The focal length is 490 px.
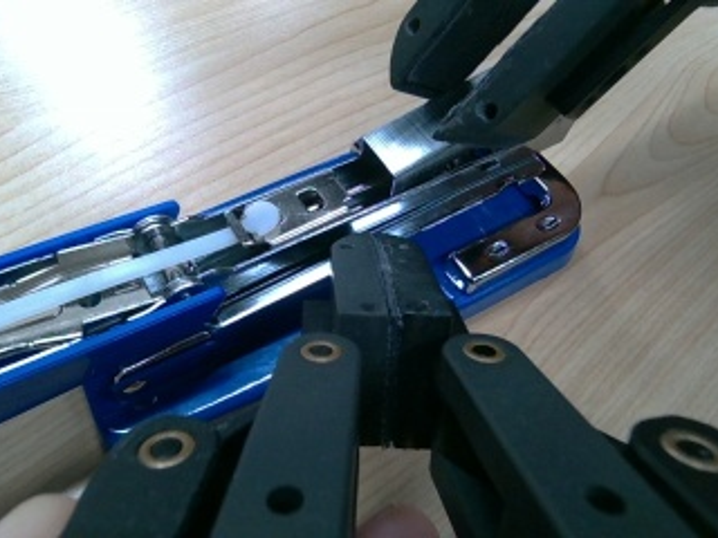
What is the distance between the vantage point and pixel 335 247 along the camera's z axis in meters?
0.083

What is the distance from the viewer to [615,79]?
0.291 feet

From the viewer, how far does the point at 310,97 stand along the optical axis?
170 mm

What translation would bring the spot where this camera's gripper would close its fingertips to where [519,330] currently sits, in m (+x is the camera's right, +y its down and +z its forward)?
(0.040, 0.014, 0.017)

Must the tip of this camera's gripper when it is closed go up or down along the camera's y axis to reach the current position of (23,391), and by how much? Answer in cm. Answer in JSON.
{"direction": "down", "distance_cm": 1.8}

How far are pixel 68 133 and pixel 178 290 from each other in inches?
3.78

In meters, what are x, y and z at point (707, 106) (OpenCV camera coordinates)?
(0.135, -0.063, 0.198)

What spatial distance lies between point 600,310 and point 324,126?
100 mm

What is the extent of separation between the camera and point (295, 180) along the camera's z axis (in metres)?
0.107

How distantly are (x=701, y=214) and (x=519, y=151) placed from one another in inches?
2.96

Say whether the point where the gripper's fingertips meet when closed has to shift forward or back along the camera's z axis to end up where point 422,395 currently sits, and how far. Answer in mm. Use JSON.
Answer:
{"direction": "back", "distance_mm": 47}

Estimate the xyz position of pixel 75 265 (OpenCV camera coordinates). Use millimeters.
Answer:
(-52, -1, 85)

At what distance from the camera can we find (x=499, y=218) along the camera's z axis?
12.8 cm

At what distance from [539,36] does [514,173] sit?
5.0 cm

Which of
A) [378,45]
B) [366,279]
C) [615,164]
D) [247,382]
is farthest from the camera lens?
[378,45]

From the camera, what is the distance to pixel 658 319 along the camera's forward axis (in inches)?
5.41

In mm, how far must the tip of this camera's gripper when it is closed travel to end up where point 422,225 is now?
18

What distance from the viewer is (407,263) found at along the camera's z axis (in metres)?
0.077

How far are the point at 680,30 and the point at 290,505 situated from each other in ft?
0.900

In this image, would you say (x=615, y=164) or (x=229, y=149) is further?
(x=615, y=164)

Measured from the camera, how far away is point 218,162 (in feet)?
0.482

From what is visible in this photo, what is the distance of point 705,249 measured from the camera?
0.154 meters

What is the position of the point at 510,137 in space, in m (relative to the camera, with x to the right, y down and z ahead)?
(0.029, -0.025, 0.095)

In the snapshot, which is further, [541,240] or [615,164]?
[615,164]

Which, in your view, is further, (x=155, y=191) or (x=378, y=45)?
(x=378, y=45)

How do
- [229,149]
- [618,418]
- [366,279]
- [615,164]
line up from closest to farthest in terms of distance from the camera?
[366,279] < [618,418] < [229,149] < [615,164]

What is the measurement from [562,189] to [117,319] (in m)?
0.115
